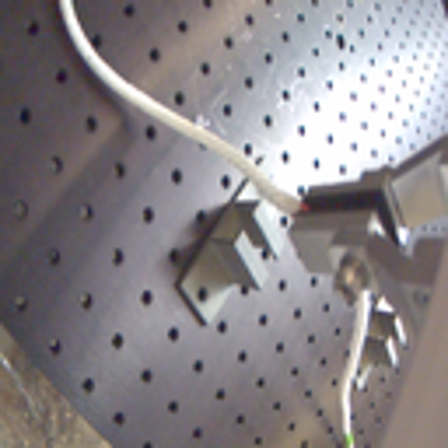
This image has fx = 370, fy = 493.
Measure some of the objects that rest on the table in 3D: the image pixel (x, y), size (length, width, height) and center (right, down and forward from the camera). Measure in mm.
1. gray metal bracket: [232, 253]; [77, 37, 30]; [11, 13, 223] mm

